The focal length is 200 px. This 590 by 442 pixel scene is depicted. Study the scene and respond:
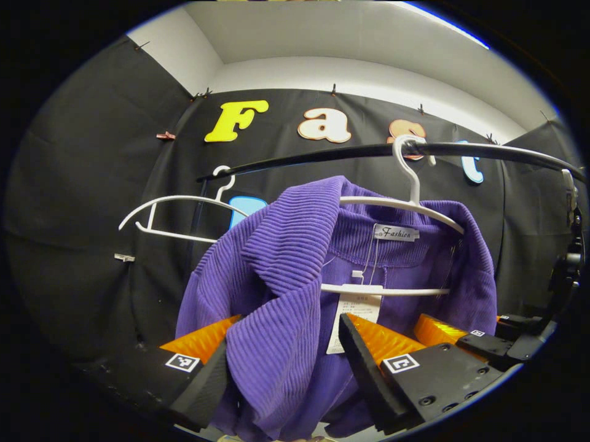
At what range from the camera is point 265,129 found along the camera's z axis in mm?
798

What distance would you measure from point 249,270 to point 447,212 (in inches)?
8.66

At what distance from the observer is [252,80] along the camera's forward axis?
3.194 feet

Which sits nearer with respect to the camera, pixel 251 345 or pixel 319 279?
pixel 251 345

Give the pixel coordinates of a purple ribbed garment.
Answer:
(296, 270)

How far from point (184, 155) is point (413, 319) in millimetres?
1098

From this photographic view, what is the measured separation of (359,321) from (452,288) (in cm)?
13.6

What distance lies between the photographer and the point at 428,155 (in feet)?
0.56

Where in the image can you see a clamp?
(568,270)

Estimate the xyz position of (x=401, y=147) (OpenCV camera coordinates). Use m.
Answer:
(0.113, -0.089, 0.174)

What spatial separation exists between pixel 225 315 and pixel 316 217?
4.50 inches

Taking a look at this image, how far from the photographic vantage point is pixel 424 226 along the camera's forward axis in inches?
7.27

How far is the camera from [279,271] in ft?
0.39

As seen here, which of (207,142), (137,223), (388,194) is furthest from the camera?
(207,142)

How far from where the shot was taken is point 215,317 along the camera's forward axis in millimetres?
126

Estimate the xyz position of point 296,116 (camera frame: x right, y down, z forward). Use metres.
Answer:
(0.007, -0.550, 0.796)

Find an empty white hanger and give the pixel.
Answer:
[172, 212]

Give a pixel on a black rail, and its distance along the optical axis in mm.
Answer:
[302, 158], 278 mm

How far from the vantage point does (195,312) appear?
5.49 inches

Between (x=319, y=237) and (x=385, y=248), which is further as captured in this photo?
(x=385, y=248)

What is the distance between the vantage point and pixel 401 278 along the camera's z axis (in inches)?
7.23
